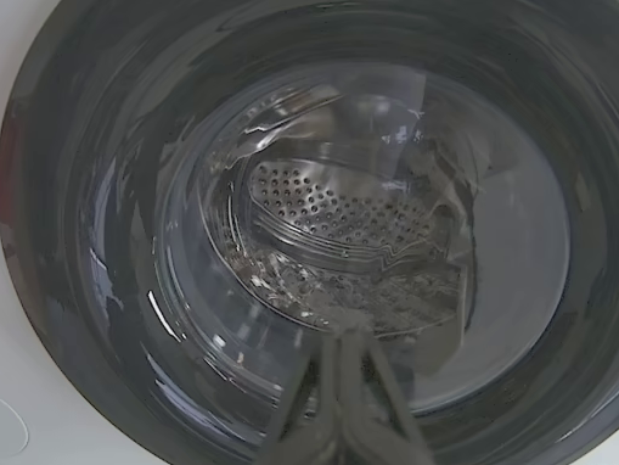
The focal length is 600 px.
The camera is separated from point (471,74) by 33.3 centimeters.
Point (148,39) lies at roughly 33.1 centimeters from the camera.
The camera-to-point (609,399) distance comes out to 41.7 centimeters.
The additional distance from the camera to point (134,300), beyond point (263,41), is 10.1 centimeters.
